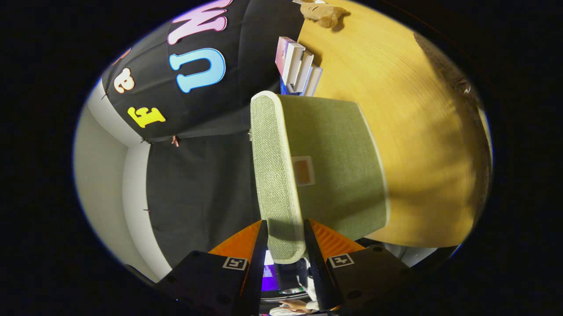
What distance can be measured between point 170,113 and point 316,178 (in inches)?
43.57

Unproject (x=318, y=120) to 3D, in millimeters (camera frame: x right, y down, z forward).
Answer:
(48, -72, 196)

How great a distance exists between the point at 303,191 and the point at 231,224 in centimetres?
96.5

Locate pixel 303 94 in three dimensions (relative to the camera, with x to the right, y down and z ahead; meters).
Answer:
(0.059, -0.254, 0.408)

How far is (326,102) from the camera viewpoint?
0.21 metres

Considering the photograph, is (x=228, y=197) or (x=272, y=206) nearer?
(x=272, y=206)

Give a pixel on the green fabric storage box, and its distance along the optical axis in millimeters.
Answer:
(338, 175), 182 millimeters

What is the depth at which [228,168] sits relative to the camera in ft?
3.37

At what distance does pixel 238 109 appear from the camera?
95.1cm

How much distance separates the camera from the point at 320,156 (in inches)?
7.18

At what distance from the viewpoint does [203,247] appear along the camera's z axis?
0.79 metres

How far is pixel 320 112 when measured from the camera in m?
0.20

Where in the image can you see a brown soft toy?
(323, 12)

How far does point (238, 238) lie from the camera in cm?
10.0

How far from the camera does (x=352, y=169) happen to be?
18.9 centimetres

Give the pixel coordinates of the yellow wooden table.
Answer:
(418,132)

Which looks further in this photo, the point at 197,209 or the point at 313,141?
the point at 197,209

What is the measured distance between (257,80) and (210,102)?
352 mm

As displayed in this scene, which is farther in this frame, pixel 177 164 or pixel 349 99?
pixel 177 164

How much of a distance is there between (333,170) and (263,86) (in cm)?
84.9
